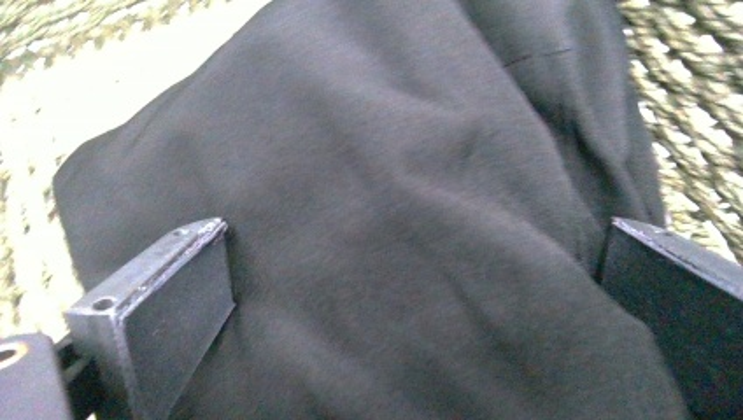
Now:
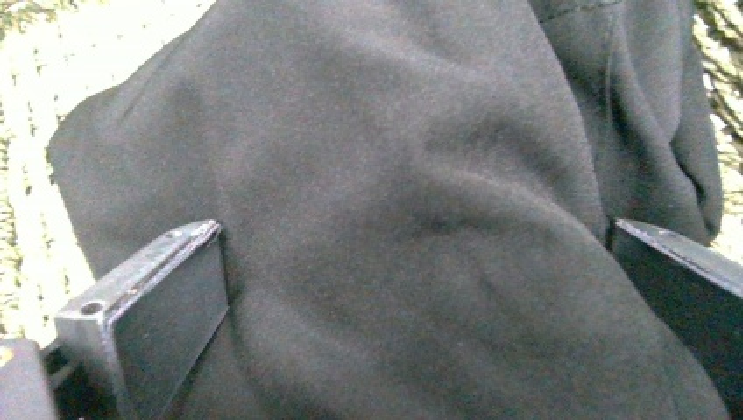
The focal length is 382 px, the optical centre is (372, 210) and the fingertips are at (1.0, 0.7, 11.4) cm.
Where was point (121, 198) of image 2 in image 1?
[122, 226]
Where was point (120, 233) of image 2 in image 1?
[119, 259]
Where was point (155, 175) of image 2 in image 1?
[155, 205]
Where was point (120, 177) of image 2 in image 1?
[121, 207]
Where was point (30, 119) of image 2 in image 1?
[29, 161]
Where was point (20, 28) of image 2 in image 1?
[18, 74]
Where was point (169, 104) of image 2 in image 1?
[168, 142]
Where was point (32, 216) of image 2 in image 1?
[31, 254]
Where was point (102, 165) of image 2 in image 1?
[104, 197]
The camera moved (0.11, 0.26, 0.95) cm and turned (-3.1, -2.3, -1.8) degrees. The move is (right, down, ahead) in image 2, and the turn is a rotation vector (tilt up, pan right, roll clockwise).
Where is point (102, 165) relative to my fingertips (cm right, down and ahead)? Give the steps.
Same point in image 1: (104, 197)
Lens distortion: small
Corrected for the turn = (104, 197) rotated by (3.1, 2.3, 1.8) degrees = (126, 169)
Parallax in x = 126 - 102 = 24 px
Pixels from centre = 126 - 372 = -246 px
Depth = (focal length × move right - pixels from centre × move ahead) / parallax = (382 × 0.11 - (-246) × 0.95) / 24 = (42.02 - (-233.7)) / 24 = 275.72 / 24 = 11.5 cm
Right of the camera = (x - centre x) × depth / focal length = (102 - 372) × 11.5 / 382 = -8.1 cm
Down from the camera = (y - centre y) × depth / focal length = (165 - 210) × 11.5 / 382 = -1.4 cm
From the fingertips = (right, down, depth) - fingertips = (-8.1, -1.4, 11.5) - (1.0, 0.7, 11.4) = (-9.1, -2.1, 0.1) cm
Between the fingers? no
